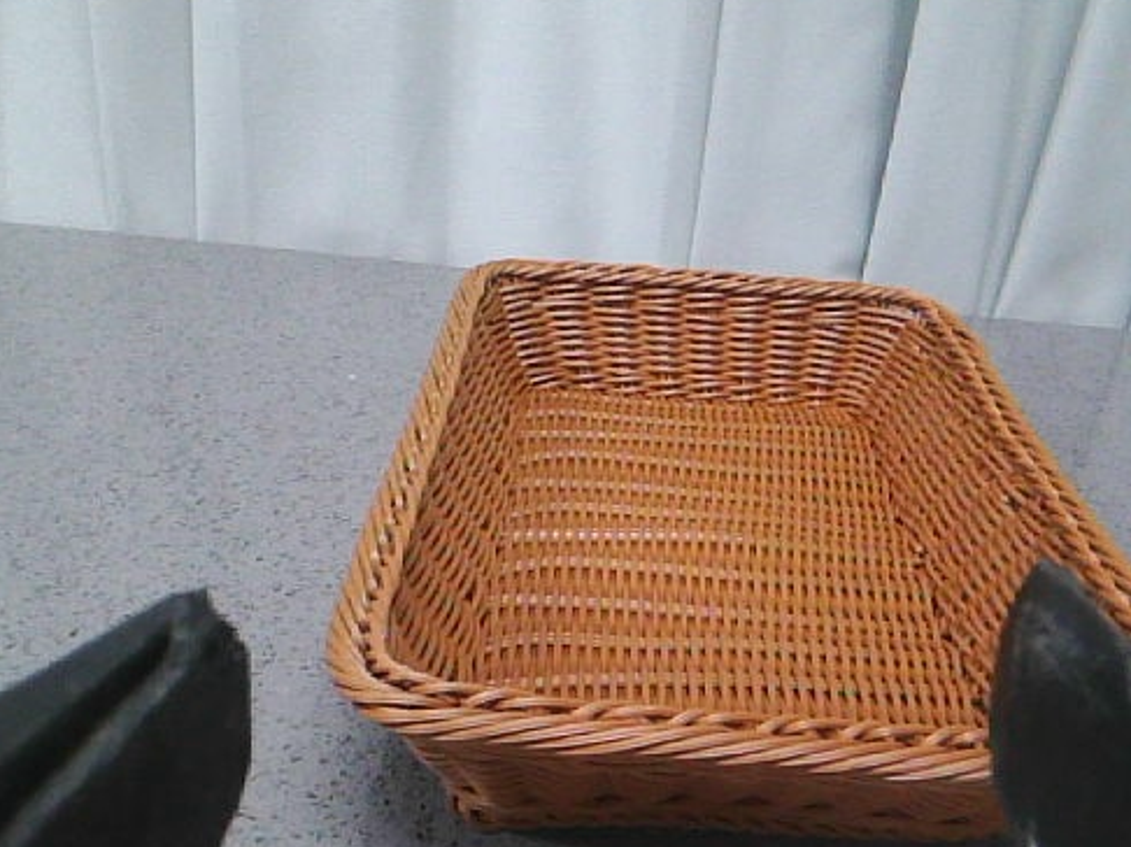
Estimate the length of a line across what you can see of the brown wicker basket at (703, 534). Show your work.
True size: about 24.4 cm
Opposite edges: (362, 538), (1128, 563)
Size in the image = sqrt((1128 - 362)^2 + (563 - 538)^2) = 766 px
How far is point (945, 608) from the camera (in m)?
0.433
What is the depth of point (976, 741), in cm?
28.9
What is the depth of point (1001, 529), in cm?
42.7
